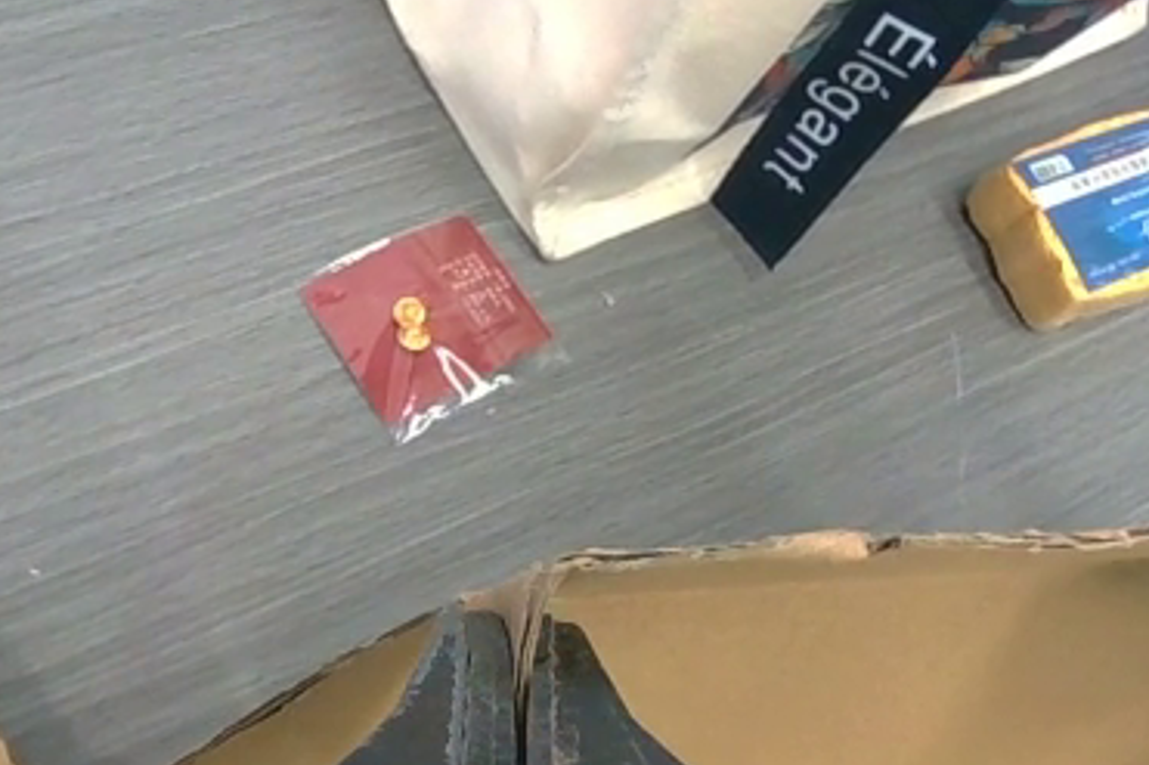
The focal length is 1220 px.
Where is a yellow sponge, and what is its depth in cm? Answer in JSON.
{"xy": [1110, 215], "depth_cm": 48.1}
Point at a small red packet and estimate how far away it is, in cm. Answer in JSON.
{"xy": [422, 311], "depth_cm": 41.8}
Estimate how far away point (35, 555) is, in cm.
36.2
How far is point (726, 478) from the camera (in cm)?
43.3
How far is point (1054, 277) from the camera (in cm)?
47.0
